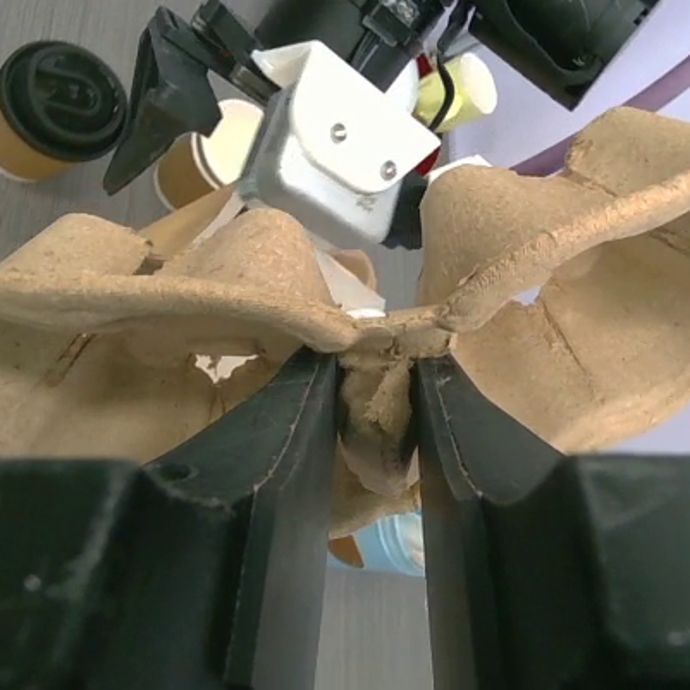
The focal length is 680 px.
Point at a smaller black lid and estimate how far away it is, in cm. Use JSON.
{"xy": [62, 100], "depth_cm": 46.2}
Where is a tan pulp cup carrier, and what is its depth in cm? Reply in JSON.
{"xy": [100, 381], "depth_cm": 14.3}
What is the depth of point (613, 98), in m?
0.88
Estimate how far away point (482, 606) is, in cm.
6.0
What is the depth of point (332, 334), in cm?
11.6
